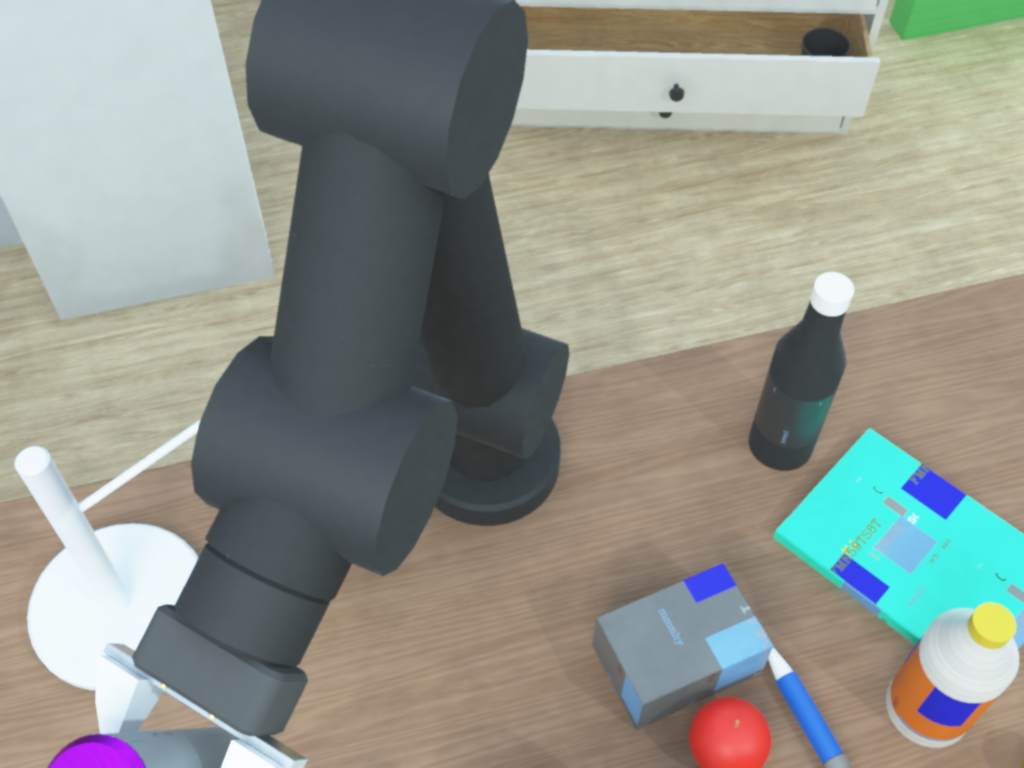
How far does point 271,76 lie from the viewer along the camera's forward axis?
611 millimetres

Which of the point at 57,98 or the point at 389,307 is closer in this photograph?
the point at 389,307

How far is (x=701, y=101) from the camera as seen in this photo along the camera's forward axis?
2.227 meters

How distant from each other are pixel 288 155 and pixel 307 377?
184.5 centimetres

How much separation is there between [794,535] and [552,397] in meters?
0.251

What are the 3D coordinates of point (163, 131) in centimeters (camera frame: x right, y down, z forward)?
(-52.7, -38.2, 190.4)

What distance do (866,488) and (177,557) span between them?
0.610 metres

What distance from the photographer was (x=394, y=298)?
25.21 inches

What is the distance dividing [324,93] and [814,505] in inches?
26.48

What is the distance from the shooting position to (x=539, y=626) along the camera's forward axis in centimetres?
106.6

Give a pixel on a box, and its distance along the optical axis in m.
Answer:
(680, 645), 0.994 m

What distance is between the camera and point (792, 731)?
1016 millimetres

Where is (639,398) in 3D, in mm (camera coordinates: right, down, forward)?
(121, 14, 1197)

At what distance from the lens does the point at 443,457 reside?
2.324 ft

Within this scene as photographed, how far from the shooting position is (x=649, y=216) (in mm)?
2325

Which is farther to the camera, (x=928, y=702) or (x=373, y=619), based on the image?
(x=373, y=619)

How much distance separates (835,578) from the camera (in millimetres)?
1082
